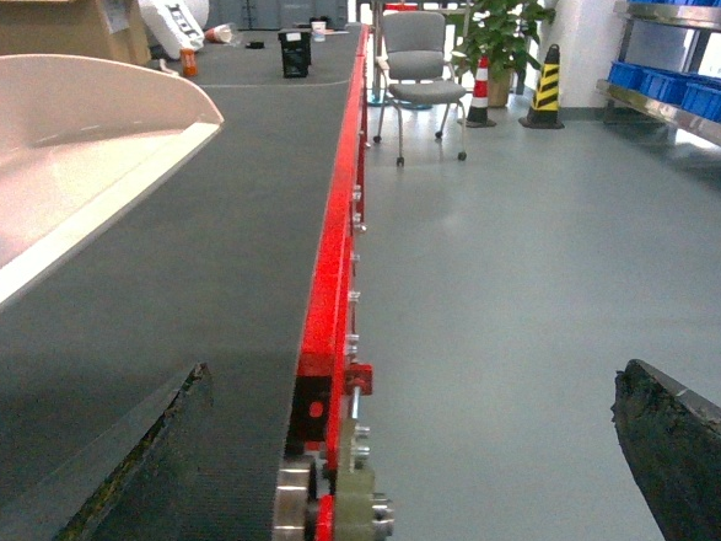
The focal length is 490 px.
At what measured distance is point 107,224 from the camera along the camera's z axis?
27.6 cm

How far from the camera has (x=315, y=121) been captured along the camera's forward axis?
3.733 ft

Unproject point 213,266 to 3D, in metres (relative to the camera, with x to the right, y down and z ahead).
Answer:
(-0.175, -0.005, 0.587)

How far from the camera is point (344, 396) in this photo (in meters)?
0.422

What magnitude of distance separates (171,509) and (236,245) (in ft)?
1.865

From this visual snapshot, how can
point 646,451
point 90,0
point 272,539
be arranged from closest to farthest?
1. point 646,451
2. point 272,539
3. point 90,0

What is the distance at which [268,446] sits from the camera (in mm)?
359

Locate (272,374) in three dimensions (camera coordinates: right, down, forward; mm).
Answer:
(-76, 89, 421)

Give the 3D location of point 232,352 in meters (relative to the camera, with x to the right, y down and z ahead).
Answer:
(-0.116, 0.074, 0.446)

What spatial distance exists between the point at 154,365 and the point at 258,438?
0.131 m

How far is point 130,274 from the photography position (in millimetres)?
569

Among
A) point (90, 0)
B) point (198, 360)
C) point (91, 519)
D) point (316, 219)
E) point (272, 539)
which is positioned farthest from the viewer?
point (90, 0)

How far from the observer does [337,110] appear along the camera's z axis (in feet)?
4.044

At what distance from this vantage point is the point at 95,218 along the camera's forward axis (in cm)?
27.1

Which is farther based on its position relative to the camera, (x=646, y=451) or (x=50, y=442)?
(x=50, y=442)

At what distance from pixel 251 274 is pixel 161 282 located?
9.9 centimetres

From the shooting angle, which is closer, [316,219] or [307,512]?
[307,512]

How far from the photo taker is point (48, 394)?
40.3 centimetres

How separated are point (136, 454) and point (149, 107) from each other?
33.9 centimetres

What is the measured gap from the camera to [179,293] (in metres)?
0.533

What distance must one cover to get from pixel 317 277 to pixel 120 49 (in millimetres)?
1423

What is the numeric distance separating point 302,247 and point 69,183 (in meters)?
0.328

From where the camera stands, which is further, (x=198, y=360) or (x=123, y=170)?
(x=198, y=360)
